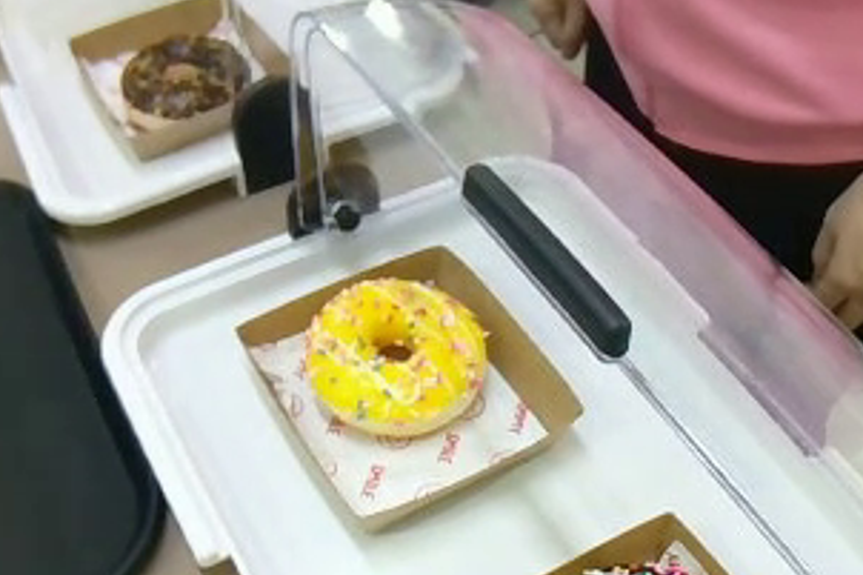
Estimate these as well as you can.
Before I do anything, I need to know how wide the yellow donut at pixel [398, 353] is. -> around 9.1 cm
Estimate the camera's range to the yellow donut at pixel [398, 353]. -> around 54.3 cm
